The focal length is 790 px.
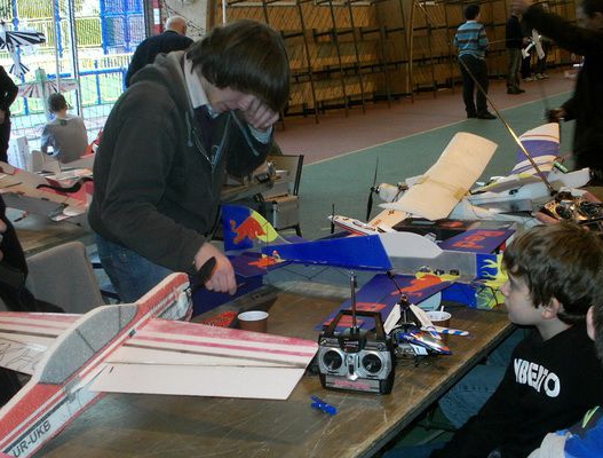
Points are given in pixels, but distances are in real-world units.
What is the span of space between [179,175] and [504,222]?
5.72 feet

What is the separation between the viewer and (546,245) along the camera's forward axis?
2.26 m

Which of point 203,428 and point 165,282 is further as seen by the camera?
point 165,282

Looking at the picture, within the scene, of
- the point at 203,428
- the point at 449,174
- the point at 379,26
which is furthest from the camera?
the point at 379,26

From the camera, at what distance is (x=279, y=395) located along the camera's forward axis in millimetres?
1778

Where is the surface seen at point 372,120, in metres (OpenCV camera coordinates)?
(1.31, -1.99, 14.77)

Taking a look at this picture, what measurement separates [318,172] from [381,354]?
25.2 ft

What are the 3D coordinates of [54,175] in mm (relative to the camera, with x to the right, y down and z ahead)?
(-1548, -332, 4959)

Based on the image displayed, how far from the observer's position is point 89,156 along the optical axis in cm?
590

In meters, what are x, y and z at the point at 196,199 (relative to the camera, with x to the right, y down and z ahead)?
(-0.36, -0.10, 2.69)

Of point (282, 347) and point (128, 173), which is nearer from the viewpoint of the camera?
point (282, 347)

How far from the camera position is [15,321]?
2279 millimetres

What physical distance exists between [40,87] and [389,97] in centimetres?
869

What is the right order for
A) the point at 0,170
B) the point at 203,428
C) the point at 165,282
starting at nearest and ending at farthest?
1. the point at 203,428
2. the point at 165,282
3. the point at 0,170

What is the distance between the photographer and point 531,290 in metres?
2.26

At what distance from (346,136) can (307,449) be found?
36.7ft

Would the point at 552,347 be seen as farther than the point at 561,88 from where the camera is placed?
No

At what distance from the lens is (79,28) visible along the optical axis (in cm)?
1178

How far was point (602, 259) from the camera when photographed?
2.27 metres

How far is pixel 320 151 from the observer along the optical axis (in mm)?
11349

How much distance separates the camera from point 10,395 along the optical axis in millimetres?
2398

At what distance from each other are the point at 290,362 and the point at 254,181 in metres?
3.66

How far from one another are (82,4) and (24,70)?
230 cm
